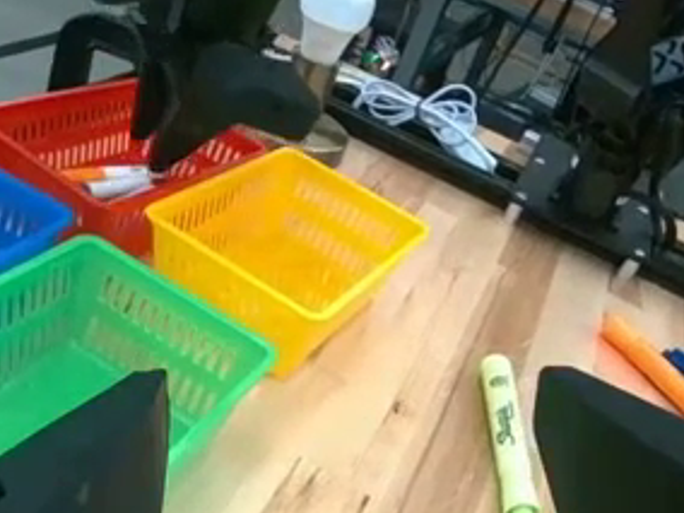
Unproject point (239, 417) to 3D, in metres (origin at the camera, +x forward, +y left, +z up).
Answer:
(0.385, 0.051, -0.080)

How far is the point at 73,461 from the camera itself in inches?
2.88

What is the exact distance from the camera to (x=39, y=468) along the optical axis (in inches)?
2.80

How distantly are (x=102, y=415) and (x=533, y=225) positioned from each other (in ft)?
2.110

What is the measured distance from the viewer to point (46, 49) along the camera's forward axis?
9.283 ft

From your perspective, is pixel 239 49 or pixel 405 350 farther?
pixel 405 350

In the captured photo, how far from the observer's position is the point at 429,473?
399mm

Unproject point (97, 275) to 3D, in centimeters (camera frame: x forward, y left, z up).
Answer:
(36.5, 11.7, -0.9)

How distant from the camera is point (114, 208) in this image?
399 mm

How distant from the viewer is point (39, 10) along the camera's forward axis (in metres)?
3.093

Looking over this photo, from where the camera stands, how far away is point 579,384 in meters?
0.101

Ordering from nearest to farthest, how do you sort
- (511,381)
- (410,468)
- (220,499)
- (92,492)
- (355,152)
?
(92,492), (220,499), (410,468), (511,381), (355,152)

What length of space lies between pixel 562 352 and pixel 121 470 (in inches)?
19.35

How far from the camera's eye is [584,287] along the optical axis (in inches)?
24.86

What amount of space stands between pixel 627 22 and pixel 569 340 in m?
0.245

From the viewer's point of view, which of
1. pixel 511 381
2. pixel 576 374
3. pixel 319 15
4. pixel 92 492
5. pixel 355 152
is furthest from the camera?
pixel 355 152

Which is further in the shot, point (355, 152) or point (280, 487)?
point (355, 152)

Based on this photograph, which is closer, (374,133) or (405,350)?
(405,350)

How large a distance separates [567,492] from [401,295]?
0.435 metres

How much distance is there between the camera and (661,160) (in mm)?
644

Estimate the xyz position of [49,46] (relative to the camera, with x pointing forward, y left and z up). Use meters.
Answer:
(2.837, 1.088, 0.778)

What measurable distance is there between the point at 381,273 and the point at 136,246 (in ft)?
0.455

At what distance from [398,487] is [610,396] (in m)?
0.303
